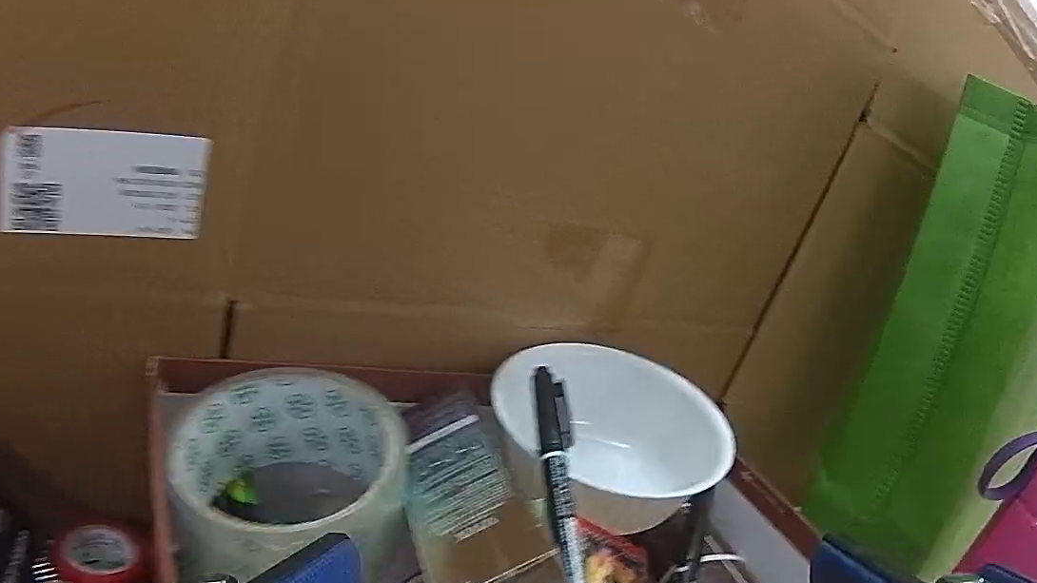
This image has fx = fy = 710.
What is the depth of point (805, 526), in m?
0.322
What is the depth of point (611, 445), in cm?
35.8
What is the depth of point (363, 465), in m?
0.261
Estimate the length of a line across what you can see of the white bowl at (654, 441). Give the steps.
True size ≈ 10.6 cm
Edge pixels: (492, 386), (717, 482)
Apparent size = √((717 - 492)² + (482 - 386)²) = 245 px
